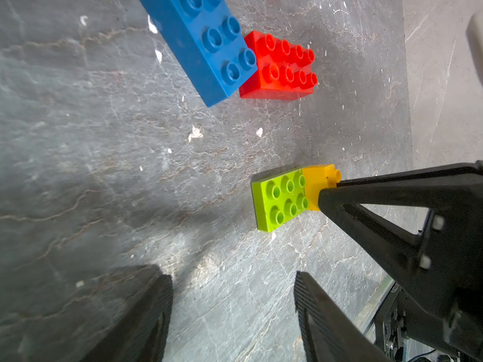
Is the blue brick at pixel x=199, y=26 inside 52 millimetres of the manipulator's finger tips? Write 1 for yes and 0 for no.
0
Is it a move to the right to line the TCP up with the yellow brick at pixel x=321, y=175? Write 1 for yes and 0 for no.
1
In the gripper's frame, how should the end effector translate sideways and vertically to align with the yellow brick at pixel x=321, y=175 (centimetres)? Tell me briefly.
It's 6 centimetres right and 2 centimetres up.
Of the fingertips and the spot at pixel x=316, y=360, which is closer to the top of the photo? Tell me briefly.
The fingertips are nearer the top of the photo than the spot at pixel x=316, y=360.
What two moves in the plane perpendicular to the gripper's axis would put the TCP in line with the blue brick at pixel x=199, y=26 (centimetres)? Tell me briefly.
The gripper should go 2 centimetres left and 10 centimetres up.
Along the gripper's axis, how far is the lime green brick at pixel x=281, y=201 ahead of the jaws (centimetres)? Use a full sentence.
For the fingertips to be even with the lime green brick at pixel x=281, y=201, the arm must advance 5 centimetres.
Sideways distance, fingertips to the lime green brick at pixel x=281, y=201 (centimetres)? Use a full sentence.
The side-to-side move that centers the gripper on the lime green brick at pixel x=281, y=201 is 3 centimetres right.
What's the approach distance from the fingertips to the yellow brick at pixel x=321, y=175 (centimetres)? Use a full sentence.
Along where the gripper points, the separation between its tips and the yellow brick at pixel x=321, y=175 is 6 centimetres.
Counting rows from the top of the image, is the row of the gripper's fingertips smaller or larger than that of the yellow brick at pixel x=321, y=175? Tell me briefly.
The row number is larger for the gripper's fingertips.
